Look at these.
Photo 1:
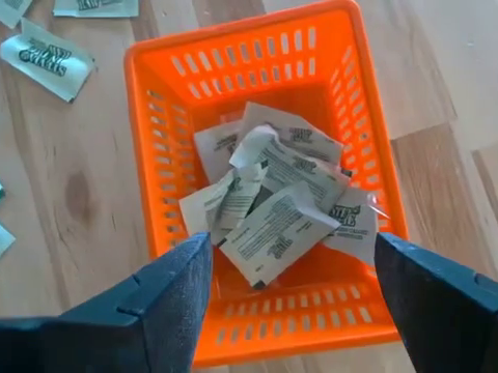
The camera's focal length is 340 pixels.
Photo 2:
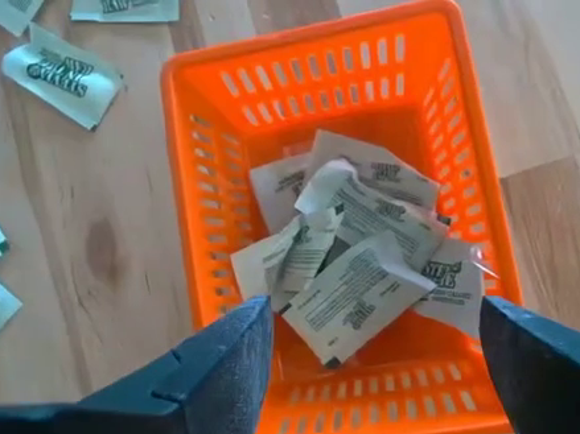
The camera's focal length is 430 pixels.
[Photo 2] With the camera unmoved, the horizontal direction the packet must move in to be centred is right.
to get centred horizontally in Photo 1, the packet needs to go right.
